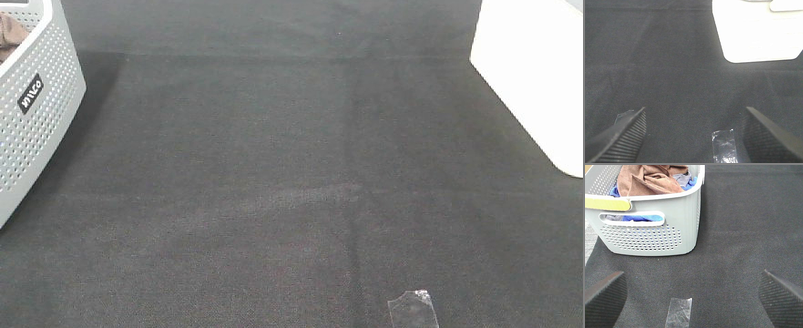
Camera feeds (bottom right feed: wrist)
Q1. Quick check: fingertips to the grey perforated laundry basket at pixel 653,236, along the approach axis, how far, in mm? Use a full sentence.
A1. In the pointing direction, the distance still to close between the jaws and the grey perforated laundry basket at pixel 653,236 is 230 millimetres.

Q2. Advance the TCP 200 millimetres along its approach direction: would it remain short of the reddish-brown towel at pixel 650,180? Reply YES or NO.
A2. YES.

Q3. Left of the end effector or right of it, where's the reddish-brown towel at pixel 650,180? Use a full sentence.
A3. To reach the reddish-brown towel at pixel 650,180, the hand has to go left.

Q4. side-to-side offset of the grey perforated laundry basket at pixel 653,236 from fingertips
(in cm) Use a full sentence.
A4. To be in line with the grey perforated laundry basket at pixel 653,236, the fingertips should slide 8.0 centimetres to the left.

